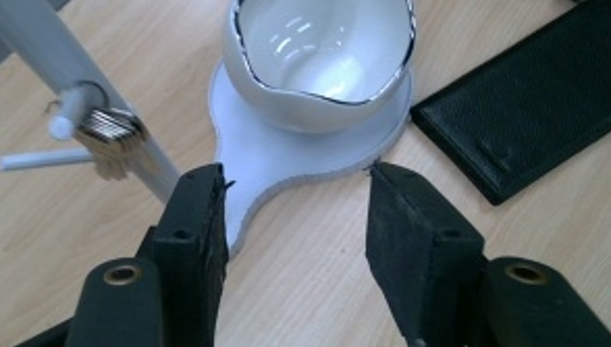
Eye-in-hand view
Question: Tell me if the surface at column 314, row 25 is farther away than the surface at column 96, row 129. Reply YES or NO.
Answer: YES

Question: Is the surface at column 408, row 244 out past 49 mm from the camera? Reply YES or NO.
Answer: YES

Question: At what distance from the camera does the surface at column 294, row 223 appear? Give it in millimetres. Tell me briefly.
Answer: Roughly 337 mm.

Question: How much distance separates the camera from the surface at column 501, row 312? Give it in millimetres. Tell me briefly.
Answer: The camera is 66 mm from the surface at column 501, row 312.

